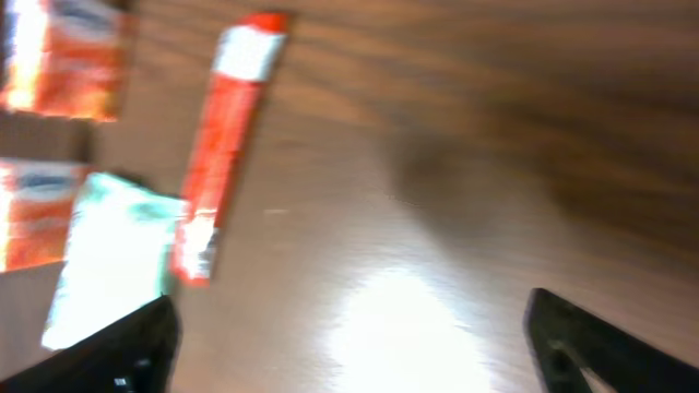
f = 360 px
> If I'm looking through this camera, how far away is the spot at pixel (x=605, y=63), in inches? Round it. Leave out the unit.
5
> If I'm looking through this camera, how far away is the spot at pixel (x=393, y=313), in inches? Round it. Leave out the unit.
6
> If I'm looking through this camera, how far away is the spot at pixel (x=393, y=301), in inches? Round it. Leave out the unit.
6
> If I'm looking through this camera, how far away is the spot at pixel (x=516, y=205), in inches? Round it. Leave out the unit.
5
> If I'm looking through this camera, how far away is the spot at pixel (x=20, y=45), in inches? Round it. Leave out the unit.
8
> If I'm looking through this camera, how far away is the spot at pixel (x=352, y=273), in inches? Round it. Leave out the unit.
7
